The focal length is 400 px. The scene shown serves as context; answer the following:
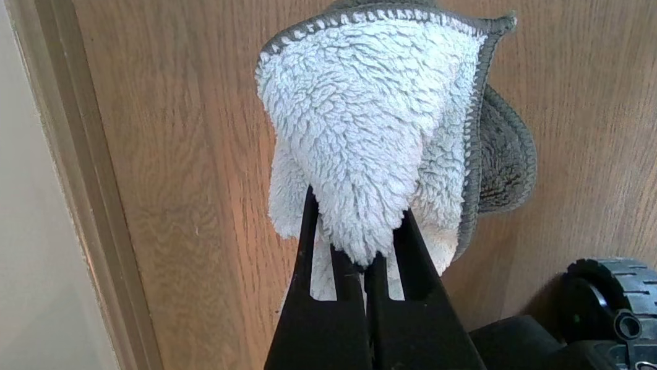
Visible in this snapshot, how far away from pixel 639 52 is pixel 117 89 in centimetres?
55.6

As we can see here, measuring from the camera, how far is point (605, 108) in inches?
18.02

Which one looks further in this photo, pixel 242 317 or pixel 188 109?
pixel 242 317

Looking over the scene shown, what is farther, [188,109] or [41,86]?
[188,109]

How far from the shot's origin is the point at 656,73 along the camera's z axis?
443 mm

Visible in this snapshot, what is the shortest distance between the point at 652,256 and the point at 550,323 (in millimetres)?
154

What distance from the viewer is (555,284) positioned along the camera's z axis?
1.793 feet

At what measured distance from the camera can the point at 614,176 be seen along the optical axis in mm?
489

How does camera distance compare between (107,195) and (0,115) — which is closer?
(0,115)

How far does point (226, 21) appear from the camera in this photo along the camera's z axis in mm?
415

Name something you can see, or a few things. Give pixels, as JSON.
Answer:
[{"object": "cloth", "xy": [367, 130]}]

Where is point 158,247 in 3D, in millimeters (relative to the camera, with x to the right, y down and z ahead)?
(-222, 82, 515)

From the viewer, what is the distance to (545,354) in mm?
406

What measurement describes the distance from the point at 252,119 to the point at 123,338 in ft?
1.07

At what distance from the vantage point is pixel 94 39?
41.5cm

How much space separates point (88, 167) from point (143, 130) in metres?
0.07

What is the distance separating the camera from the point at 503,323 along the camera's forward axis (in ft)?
1.65

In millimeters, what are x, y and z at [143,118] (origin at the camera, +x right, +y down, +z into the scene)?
(-208, -74, 449)
